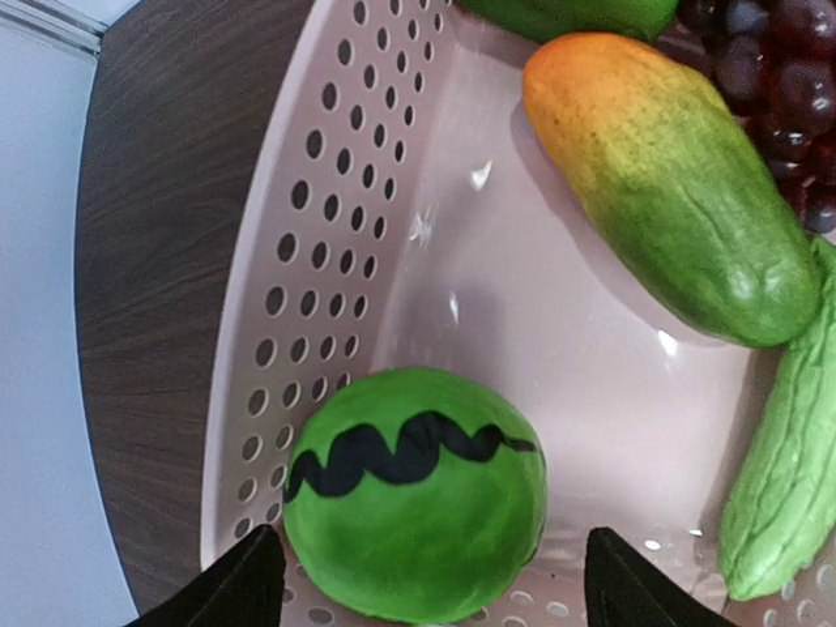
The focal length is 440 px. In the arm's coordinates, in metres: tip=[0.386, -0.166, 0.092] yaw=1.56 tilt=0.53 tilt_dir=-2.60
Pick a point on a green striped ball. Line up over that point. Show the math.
Green striped ball: pixel (412, 497)
Spot straight below the gripper: (434, 552)
Offset right in the picture ~ -0.005 m
Offset up in the picture ~ 0.015 m
Picture right, in the arm's axes = (cos(yaw), sin(yaw)) = (cos(1.56), sin(1.56)) = (0.011, 1.000)
Picture up, in the arm's axes = (-sin(yaw), cos(yaw)) = (-1.000, 0.011)
Move = offset right * picture right + offset up * picture up = -0.005 * (0.011, 1.000) + 0.015 * (-1.000, 0.011) = (-0.015, -0.005) m
Target = tip + move = (0.386, -0.166) + (-0.015, -0.005) = (0.371, -0.171) m
Distance to move = sqrt((-0.015)**2 + (-0.005)**2) = 0.016 m
Lined up before moving (within 0.02 m)? 0.016 < 0.02, so yes
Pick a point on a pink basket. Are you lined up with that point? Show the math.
Pink basket: pixel (314, 235)
Spot straight below the gripper: (434, 552)
Offset right in the picture ~ -0.042 m
Offset up in the picture ~ 0.081 m
Picture right, in the arm's axes = (cos(yaw), sin(yaw)) = (cos(1.56), sin(1.56)) = (0.011, 1.000)
Picture up, in the arm's axes = (-sin(yaw), cos(yaw)) = (-1.000, 0.011)
Move = offset right * picture right + offset up * picture up = -0.042 * (0.011, 1.000) + 0.081 * (-1.000, 0.011) = (-0.081, -0.041) m
Target = tip + move = (0.386, -0.166) + (-0.081, -0.041) = (0.305, -0.207) m
Distance to move = sqrt((-0.081)**2 + (-0.041)**2) = 0.091 m
Lined up (within 0.02 m)? 0.091 >= 0.02, so no
